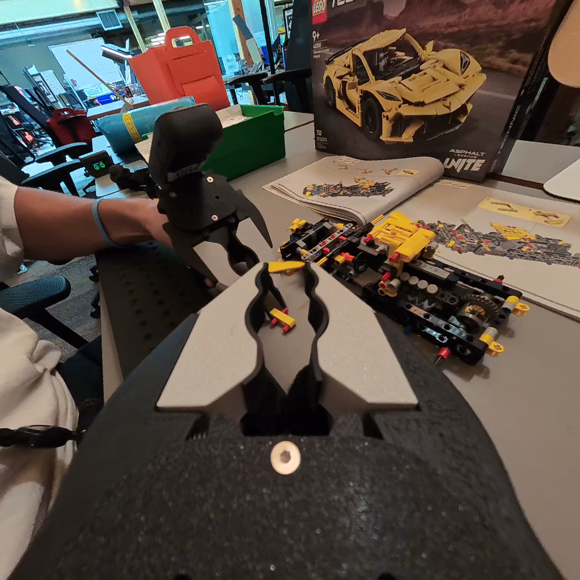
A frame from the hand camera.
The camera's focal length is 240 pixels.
For the spot at (48, 391) versus the spot at (167, 79), closer to the camera is the spot at (48, 391).
Comparing how far the spot at (14, 49) and the spot at (173, 219) are from the camera, the farther is the spot at (14, 49).
In this photo, of the spot at (47, 194) and the spot at (323, 310), the more distant one is the spot at (47, 194).
The spot at (14, 49) and the spot at (48, 391) sit about 6.828 m from each other.
